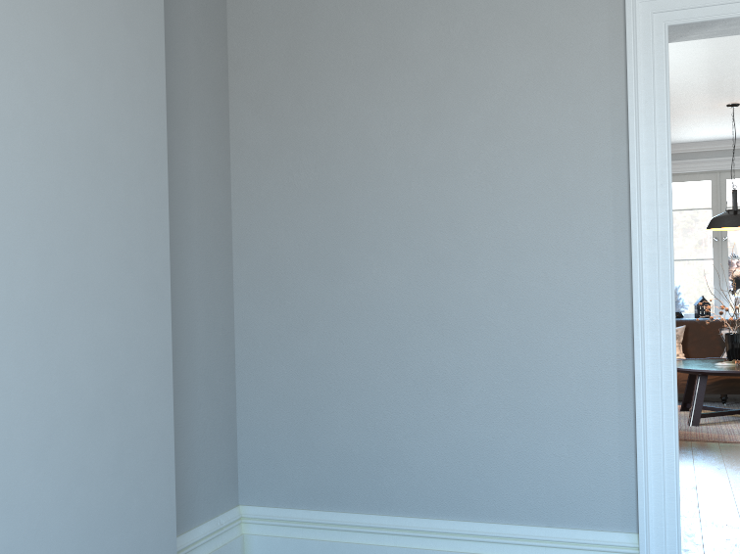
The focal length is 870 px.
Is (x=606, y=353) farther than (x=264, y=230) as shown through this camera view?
No

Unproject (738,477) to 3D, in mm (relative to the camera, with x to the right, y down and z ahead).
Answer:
(2266, 1234, 5403)

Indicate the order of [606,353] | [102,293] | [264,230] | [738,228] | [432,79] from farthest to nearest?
1. [738,228]
2. [264,230]
3. [432,79]
4. [606,353]
5. [102,293]

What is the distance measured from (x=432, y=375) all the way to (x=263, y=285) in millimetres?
770

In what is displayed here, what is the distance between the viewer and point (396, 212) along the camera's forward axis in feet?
10.7

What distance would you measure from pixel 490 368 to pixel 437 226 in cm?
55

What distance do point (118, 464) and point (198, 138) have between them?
1422 millimetres

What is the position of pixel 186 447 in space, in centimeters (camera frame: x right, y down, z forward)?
(-66, 62, 311)

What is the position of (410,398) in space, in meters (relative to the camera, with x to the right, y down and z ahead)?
(0.15, 0.46, 3.24)

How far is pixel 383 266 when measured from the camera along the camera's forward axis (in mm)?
3280

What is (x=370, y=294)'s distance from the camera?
10.8 feet

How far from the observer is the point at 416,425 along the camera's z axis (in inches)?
127

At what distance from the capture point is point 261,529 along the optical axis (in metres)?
3.41

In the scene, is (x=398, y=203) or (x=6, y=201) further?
(x=398, y=203)

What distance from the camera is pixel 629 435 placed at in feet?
9.81

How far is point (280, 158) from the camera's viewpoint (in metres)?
3.42

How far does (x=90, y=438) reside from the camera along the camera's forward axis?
216cm

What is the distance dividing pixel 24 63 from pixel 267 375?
175 centimetres

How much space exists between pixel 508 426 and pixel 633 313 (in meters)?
0.59

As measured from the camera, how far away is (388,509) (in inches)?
129

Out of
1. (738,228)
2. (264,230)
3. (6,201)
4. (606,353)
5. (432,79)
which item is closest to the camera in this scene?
(6,201)

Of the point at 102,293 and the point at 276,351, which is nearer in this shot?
the point at 102,293

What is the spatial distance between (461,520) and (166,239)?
152 cm
